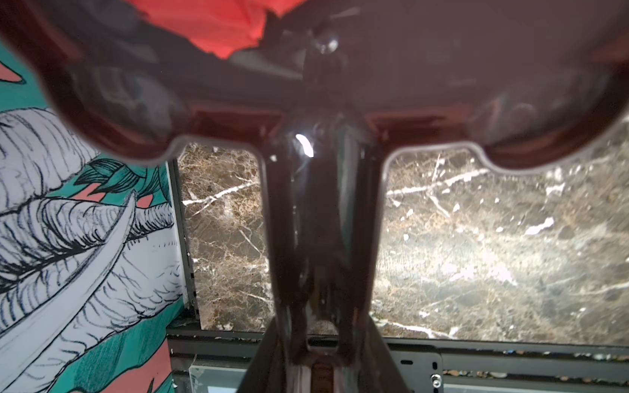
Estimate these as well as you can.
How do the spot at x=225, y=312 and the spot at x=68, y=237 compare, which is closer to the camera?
The spot at x=68, y=237.
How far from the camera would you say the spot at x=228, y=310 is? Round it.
About 40 cm.
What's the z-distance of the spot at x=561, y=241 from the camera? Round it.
About 29 cm.
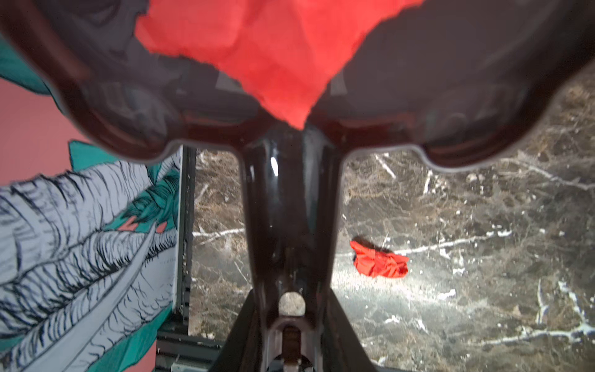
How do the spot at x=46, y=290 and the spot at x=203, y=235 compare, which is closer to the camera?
The spot at x=46, y=290.
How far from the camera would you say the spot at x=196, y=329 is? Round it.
About 42 cm.
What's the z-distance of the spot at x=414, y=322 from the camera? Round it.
About 37 cm.
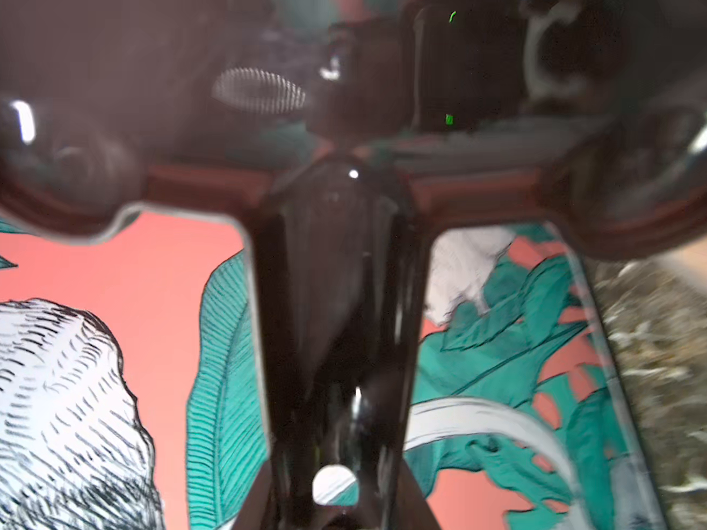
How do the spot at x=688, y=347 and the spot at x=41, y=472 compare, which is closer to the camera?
The spot at x=41, y=472.
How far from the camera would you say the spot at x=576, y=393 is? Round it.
About 52 cm.
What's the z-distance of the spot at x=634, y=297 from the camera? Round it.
About 47 cm.
